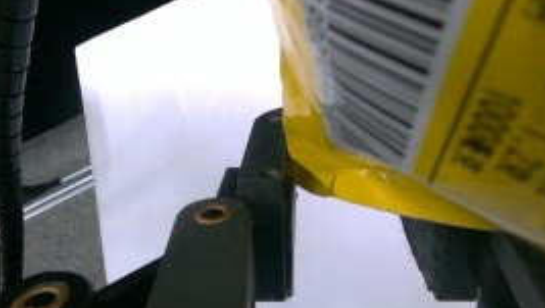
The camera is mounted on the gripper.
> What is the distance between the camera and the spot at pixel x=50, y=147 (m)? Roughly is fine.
1.40 m.
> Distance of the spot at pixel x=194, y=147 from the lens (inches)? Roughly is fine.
11 in.
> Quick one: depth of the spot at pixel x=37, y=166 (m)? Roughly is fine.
1.37 m.
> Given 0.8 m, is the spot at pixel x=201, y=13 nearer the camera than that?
Yes.
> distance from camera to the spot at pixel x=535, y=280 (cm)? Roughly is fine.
6 cm.
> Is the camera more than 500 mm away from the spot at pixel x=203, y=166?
No.
